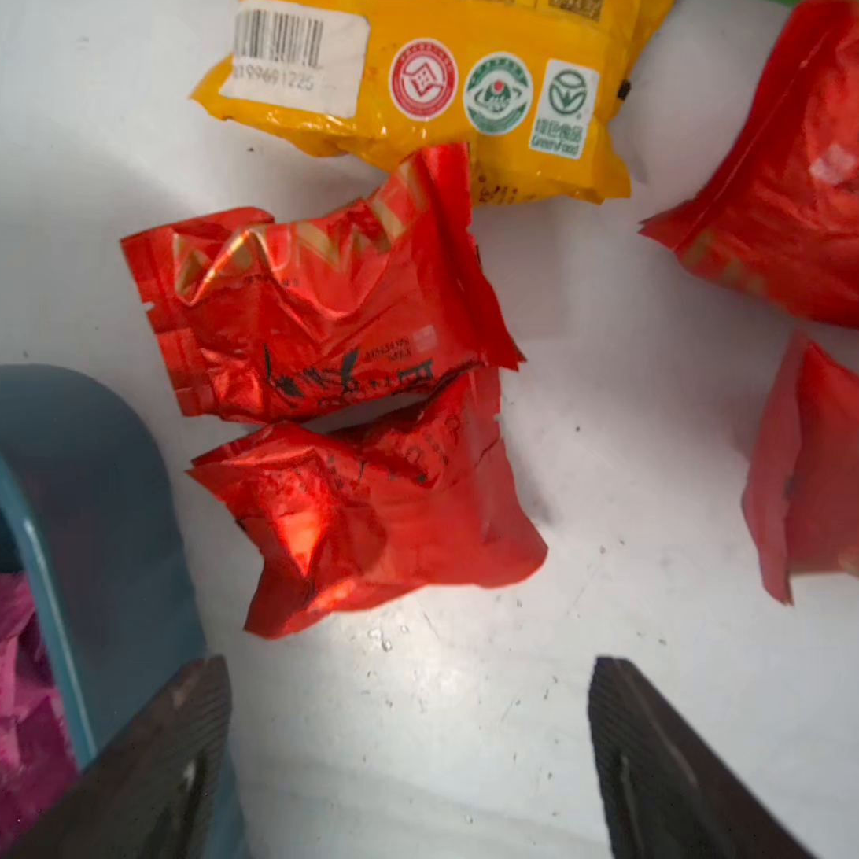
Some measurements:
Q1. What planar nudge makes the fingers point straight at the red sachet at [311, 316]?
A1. Approximately 24 mm to the left and 48 mm up.

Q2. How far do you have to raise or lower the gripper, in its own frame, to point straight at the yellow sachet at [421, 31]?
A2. For the arm to point straight at the yellow sachet at [421, 31], its up/down shift in the end effector's frame is 101 mm up.

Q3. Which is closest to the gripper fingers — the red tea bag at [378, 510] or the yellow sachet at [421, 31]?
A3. Closest is the red tea bag.

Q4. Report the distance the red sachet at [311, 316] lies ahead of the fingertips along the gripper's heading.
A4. 49 mm forward.

